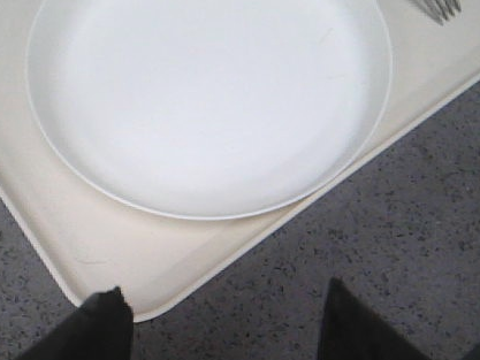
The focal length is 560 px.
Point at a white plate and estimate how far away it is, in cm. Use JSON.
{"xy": [205, 85], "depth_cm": 30.5}
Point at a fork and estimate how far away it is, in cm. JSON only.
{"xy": [443, 6], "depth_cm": 32.5}
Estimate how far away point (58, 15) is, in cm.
30.8
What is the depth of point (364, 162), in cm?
28.6
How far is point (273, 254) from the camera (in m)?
0.272
